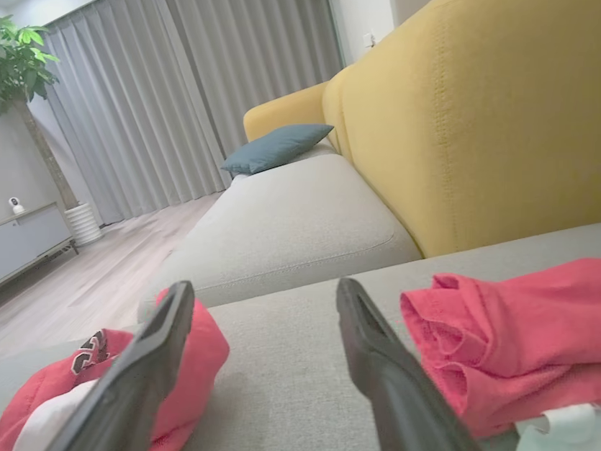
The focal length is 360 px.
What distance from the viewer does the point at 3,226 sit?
228.2 centimetres

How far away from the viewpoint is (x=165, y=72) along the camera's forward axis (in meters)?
3.581

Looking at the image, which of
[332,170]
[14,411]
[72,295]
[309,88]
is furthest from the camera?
[309,88]

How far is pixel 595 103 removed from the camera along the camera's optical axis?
19.06 inches

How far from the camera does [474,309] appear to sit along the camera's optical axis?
22.5 centimetres

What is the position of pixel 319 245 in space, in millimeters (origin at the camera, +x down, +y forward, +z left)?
(36, 645, -34)

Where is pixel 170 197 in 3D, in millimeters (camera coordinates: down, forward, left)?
(-327, 3953, 1484)

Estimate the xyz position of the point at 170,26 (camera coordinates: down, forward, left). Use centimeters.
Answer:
(-191.1, 346.5, 124.9)

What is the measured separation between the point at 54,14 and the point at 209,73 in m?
1.553

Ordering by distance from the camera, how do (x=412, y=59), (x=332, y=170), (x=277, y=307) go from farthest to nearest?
(x=332, y=170) > (x=412, y=59) > (x=277, y=307)

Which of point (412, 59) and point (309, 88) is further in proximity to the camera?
point (309, 88)

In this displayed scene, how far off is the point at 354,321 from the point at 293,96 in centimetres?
297.5

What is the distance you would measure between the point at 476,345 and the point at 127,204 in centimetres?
432.7

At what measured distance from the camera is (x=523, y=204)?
1.723 ft

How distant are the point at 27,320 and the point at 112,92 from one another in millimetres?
2735

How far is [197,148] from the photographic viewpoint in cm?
379.8

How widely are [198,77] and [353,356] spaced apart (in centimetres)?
399.5

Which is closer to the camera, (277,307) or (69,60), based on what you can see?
(277,307)

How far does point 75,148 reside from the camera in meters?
3.767

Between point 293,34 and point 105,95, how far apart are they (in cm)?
200.1

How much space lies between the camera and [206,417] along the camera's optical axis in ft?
0.847

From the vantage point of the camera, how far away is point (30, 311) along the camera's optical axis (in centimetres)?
182.6
